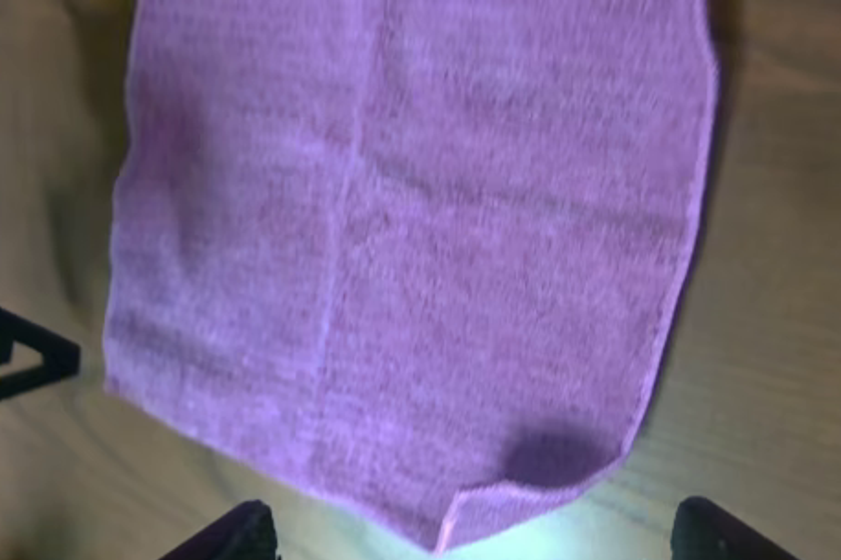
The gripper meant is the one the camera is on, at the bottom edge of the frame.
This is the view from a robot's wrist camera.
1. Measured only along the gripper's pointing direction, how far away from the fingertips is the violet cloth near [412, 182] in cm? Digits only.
18.7
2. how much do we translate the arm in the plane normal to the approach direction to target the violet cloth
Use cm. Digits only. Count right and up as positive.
-2.5, 2.1
